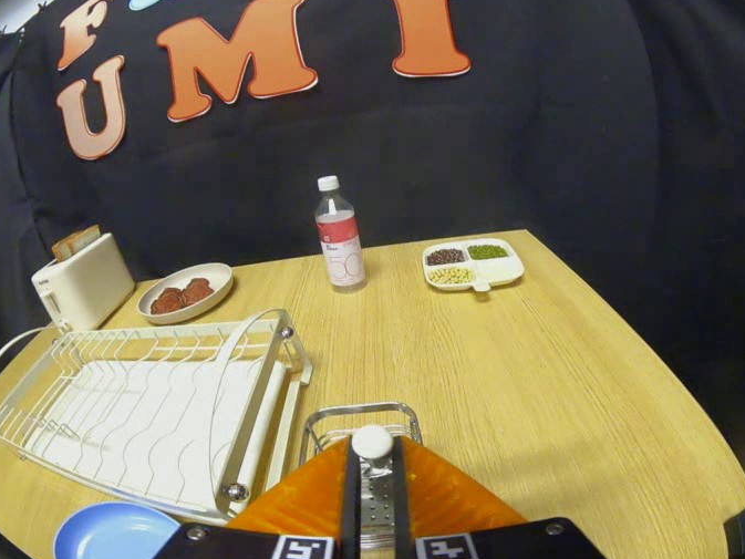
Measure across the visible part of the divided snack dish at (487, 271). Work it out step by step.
Physical span ≈ 15.5 cm
Edge pixels: (421, 265), (521, 265)
Apparent span = 521 − 421 = 100 px
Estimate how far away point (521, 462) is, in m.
0.238
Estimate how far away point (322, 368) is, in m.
0.390
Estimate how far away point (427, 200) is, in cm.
69.6
